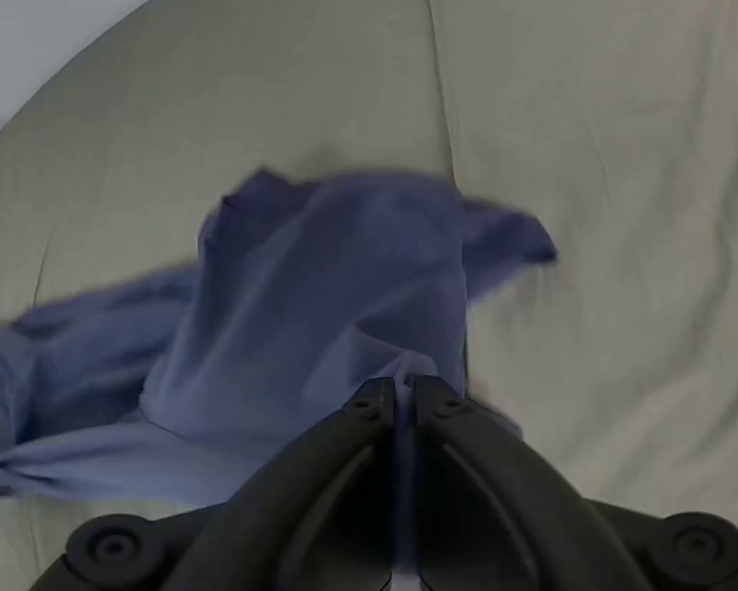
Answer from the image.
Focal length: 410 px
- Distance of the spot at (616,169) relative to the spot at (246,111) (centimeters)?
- 31.2 centimeters
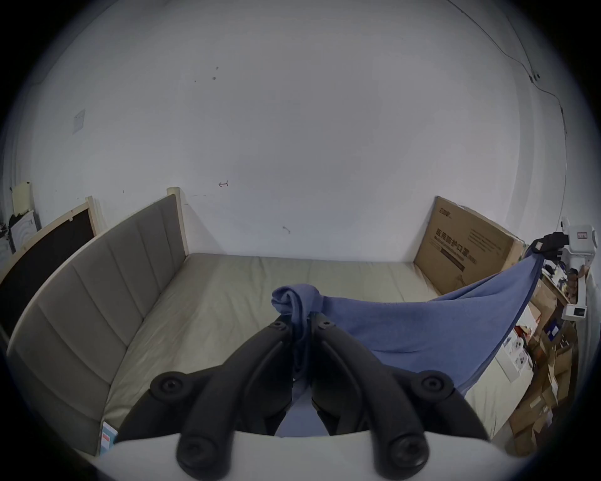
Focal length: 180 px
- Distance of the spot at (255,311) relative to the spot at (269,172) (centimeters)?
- 61.1 centimeters
